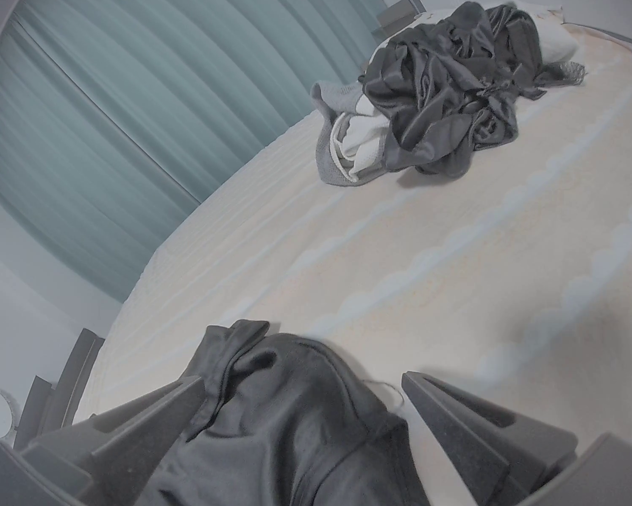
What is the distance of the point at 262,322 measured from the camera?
170 millimetres

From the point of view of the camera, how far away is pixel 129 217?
135.8cm

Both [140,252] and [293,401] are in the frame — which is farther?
[140,252]

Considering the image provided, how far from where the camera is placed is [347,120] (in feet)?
0.767

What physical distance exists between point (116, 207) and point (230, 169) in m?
0.989

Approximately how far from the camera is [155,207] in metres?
1.363

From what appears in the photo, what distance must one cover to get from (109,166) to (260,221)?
1.631 metres

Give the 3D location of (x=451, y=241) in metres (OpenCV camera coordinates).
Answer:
(0.094, -0.009, 0.140)

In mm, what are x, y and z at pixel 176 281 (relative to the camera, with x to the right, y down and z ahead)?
(-330, 65, 455)

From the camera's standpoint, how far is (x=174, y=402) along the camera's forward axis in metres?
0.058

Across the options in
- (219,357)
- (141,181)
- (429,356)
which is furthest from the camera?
(141,181)

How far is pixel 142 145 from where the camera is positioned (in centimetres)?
109.4

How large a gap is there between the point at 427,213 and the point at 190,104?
146.4cm

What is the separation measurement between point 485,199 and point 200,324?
33.4 cm

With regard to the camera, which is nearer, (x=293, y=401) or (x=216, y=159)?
(x=293, y=401)

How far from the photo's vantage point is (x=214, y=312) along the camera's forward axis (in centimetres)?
25.7

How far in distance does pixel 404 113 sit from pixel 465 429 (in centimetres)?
21.8

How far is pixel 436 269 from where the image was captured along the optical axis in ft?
0.440

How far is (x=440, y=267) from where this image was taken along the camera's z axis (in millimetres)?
133

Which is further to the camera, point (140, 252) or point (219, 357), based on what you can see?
point (140, 252)

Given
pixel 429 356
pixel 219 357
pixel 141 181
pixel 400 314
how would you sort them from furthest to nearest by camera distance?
1. pixel 141 181
2. pixel 219 357
3. pixel 400 314
4. pixel 429 356

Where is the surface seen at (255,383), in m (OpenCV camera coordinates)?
(-0.040, 0.087, 0.129)

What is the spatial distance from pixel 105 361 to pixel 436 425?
917 millimetres
